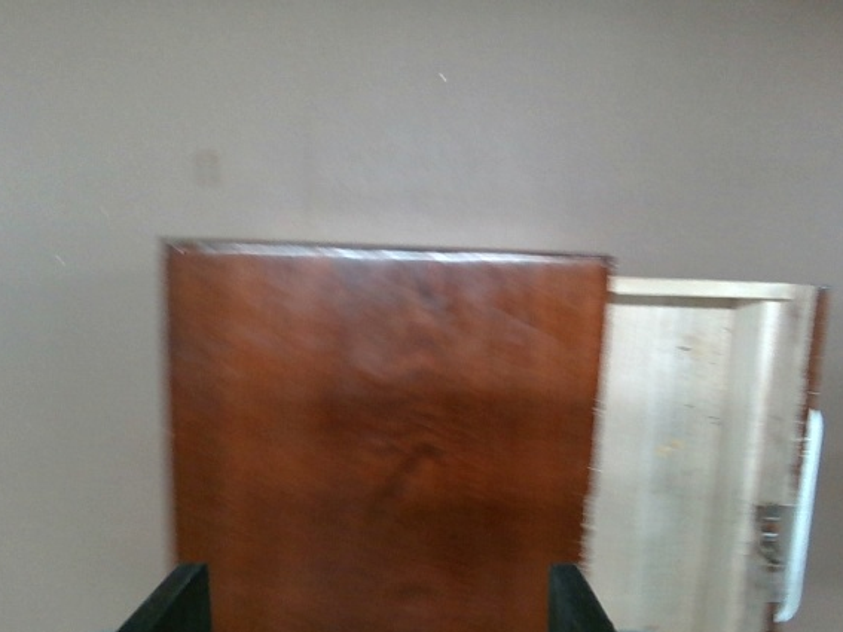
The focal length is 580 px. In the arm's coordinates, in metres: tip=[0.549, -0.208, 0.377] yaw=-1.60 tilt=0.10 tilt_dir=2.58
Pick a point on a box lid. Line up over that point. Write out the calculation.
Box lid: pixel (381, 476)
Spot straight below the gripper: (412, 417)
Offset right in the image ≈ -0.019 m
Offset up in the image ≈ -0.036 m
Image right, in the arm's axes = (cos(yaw), sin(yaw)) = (cos(-1.60), sin(-1.60)) = (-0.029, -1.000)
Image up, in the arm's axes = (-sin(yaw), cos(yaw)) = (1.000, -0.029)
Move = offset right * image right + offset up * image up = -0.019 * (-0.029, -1.000) + (-0.036) * (1.000, -0.029) = (-0.035, 0.020) m
Goal = tip + move = (0.549, -0.208) + (-0.035, 0.020) = (0.514, -0.188) m
Length of the move = sqrt((-0.035)^2 + 0.020^2) = 0.040 m
Lined up before the move (within 0.02 m)? 0.040 >= 0.02, so no
